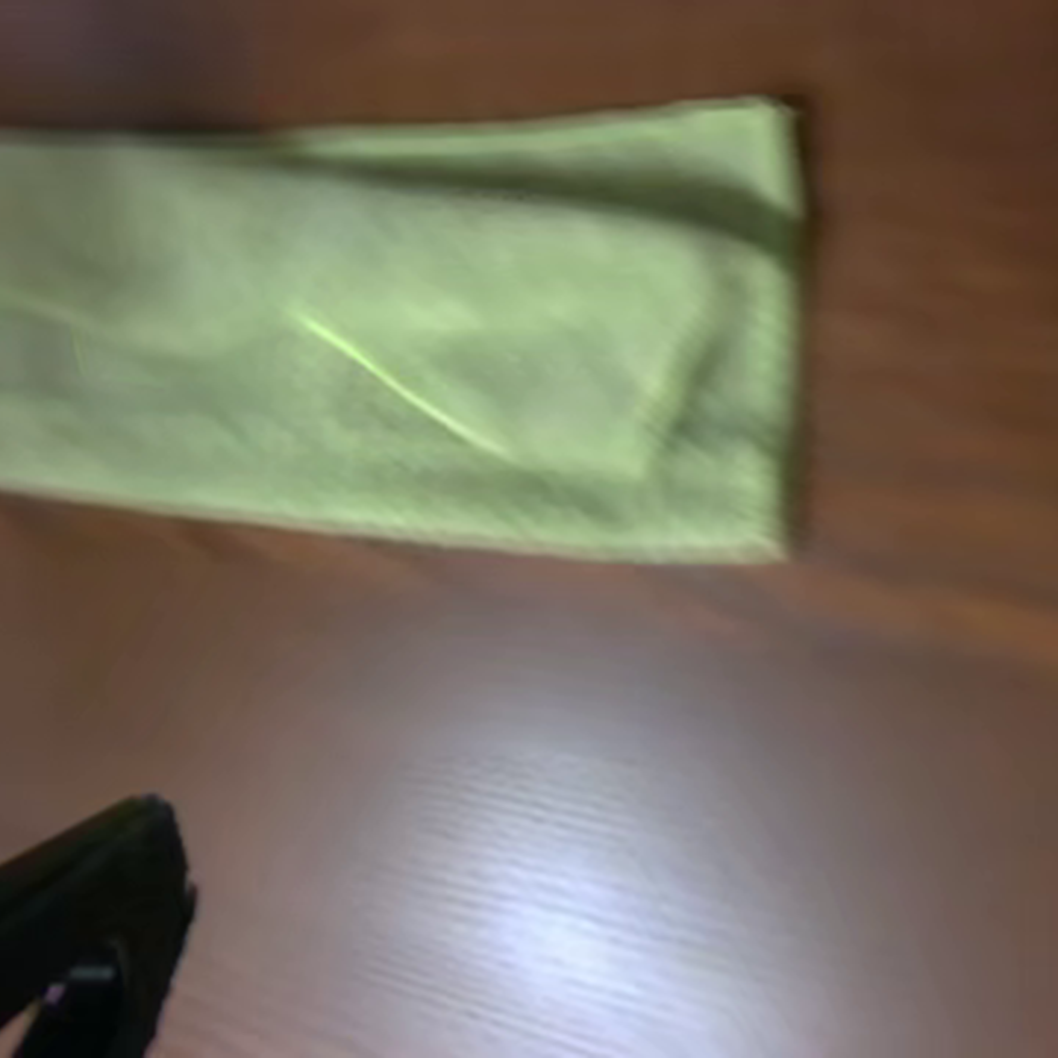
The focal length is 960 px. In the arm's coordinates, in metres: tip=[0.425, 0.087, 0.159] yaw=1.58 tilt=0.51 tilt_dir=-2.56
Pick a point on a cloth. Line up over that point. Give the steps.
Cloth: pixel (430, 336)
Spot straight below the gripper: (811, 653)
Gap right in the picture ≈ -0.112 m
Gap up in the picture ≈ 0.091 m
Picture right, in the arm's axes = (cos(yaw), sin(yaw)) = (cos(1.58), sin(1.58)) = (-0.009, 1.000)
Picture up, in the arm's axes = (-sin(yaw), cos(yaw)) = (-1.000, -0.009)
Move = gap right × picture right + gap up × picture up = -0.112 × (-0.009, 1.000) + 0.091 × (-1.000, -0.009) = (-0.090, -0.113) m
Goal = tip + move = (0.425, 0.087) + (-0.090, -0.113) = (0.335, -0.026) m
Length of the move = √((-0.090)² + (-0.113)²) = 0.144 m
Already lined up (within 0.02 m)? 0.144 ≥ 0.02, so no
